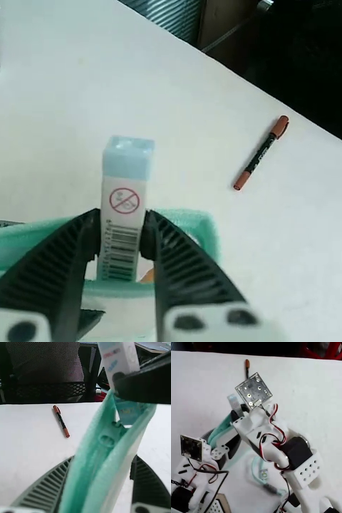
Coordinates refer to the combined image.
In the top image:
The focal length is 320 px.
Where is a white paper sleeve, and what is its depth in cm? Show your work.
Location: (125, 188)
Edges: (101, 228), (141, 230)
Size in the image = √((141 - 101)² + (230 - 228)²) = 40 px
Real size ≈ 1.6 cm
Distance from the camera = focal length · real size / size in the image = 320 · 1.6 / 40 = 12.8 cm
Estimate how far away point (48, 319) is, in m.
0.079
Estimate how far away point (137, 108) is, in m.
0.438
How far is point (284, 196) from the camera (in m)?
0.383
